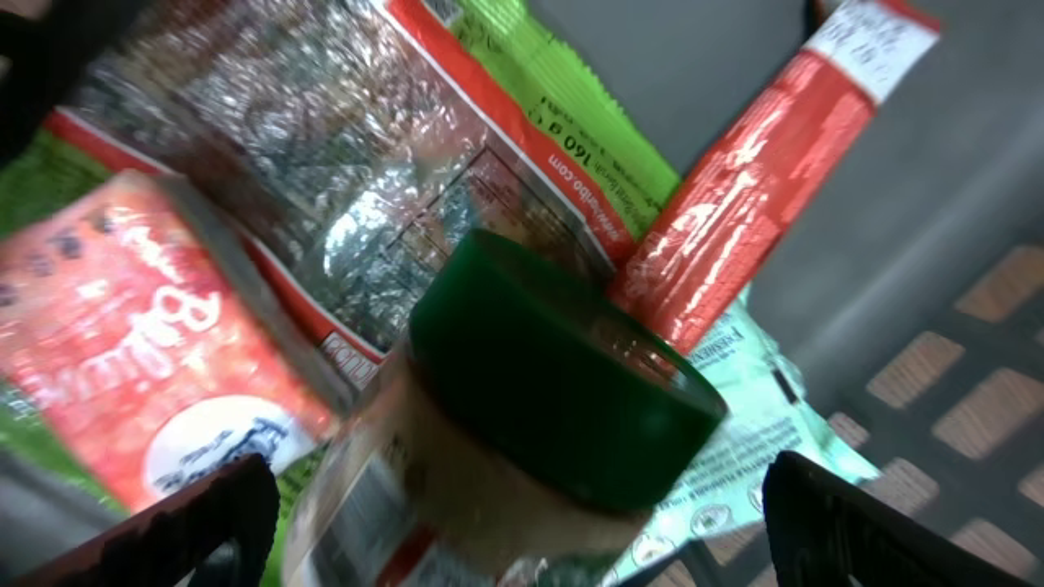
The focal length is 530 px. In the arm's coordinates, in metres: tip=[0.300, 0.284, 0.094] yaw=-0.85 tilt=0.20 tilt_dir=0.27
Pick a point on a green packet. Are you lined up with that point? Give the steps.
Green packet: pixel (530, 62)
Spot straight below the gripper: (518, 481)
Error right in the image ~ 0.008 m
Error up in the image ~ 0.079 m
Image right, in the arm's axes = (cos(yaw), sin(yaw)) = (cos(-0.85), sin(-0.85)) = (0.660, -0.751)
Image up, in the arm's axes = (-sin(yaw), cos(yaw)) = (0.751, 0.660)
Move = error right * image right + error up * image up = 0.008 * (0.660, -0.751) + 0.079 * (0.751, 0.660) = (0.065, 0.046) m
Target = tip + move = (0.300, 0.284) + (0.065, 0.046) = (0.365, 0.330) m
Length of the move = sqrt(0.065**2 + 0.046**2) = 0.080 m
Lined up (within 0.02 m)? 0.080 >= 0.02, so no
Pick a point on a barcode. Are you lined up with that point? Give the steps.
Barcode: pixel (371, 522)
Spot straight below the gripper: (518, 481)
Error right in the image ~ -0.025 m
Error up in the image ~ -0.004 m
Image right, in the arm's axes = (cos(yaw), sin(yaw)) = (cos(-0.85), sin(-0.85)) = (0.660, -0.751)
Image up, in the arm's axes = (-sin(yaw), cos(yaw)) = (0.751, 0.660)
Move = error right * image right + error up * image up = -0.025 * (0.660, -0.751) + (-0.004) * (0.751, 0.660) = (-0.020, 0.016) m
Target = tip + move = (0.300, 0.284) + (-0.020, 0.016) = (0.280, 0.300) m
Length of the move = sqrt((-0.020)**2 + 0.016**2) = 0.026 m
Lined up (within 0.02 m)? 0.026 >= 0.02, so no
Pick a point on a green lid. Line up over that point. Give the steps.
Green lid: pixel (557, 380)
Spot straight below the gripper: (518, 481)
Error right in the image ~ 0.006 m
Error up in the image ~ 0.023 m
Image right, in the arm's axes = (cos(yaw), sin(yaw)) = (cos(-0.85), sin(-0.85)) = (0.660, -0.751)
Image up, in the arm's axes = (-sin(yaw), cos(yaw)) = (0.751, 0.660)
Move = error right * image right + error up * image up = 0.006 * (0.660, -0.751) + 0.023 * (0.751, 0.660) = (0.021, 0.011) m
Target = tip + move = (0.300, 0.284) + (0.021, 0.011) = (0.321, 0.295) m
Length of the move = sqrt(0.021**2 + 0.011**2) = 0.024 m
Already lined up (within 0.02 m)? 0.024 >= 0.02, so no
